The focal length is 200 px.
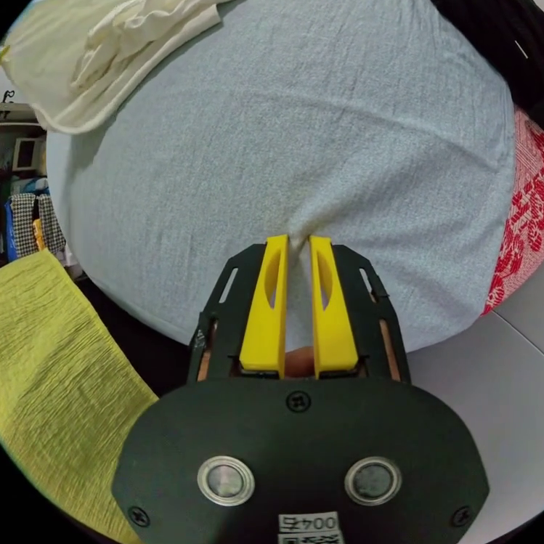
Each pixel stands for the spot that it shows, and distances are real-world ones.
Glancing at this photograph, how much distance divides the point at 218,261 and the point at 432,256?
11.59 inches

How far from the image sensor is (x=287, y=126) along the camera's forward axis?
204 millimetres

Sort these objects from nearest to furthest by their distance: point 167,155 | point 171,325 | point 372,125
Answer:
point 372,125 < point 167,155 < point 171,325

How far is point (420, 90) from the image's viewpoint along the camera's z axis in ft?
0.452

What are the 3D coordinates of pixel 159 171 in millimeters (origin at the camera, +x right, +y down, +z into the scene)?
(-181, -148, 267)

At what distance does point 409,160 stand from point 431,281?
0.162 meters

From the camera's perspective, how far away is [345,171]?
204 mm

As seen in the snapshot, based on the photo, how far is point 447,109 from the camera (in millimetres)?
135

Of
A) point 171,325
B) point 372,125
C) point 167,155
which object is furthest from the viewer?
point 171,325

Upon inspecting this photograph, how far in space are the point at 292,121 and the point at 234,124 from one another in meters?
0.078

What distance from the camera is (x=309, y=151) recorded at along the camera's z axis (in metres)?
0.208

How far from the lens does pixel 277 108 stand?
198 mm

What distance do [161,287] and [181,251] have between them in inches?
3.52

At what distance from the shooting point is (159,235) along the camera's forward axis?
0.988 feet

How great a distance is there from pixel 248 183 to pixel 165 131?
0.170m

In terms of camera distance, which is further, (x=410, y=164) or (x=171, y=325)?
(x=171, y=325)

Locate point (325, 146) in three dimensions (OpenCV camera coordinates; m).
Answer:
(0.059, -0.147, 0.201)

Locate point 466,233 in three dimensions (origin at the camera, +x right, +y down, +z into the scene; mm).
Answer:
(256, -44, 183)

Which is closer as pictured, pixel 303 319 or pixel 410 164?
pixel 410 164

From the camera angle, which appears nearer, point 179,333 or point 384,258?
point 384,258

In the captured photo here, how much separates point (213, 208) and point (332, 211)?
158mm

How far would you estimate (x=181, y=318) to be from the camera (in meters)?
0.343

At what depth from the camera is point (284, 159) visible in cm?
21.9
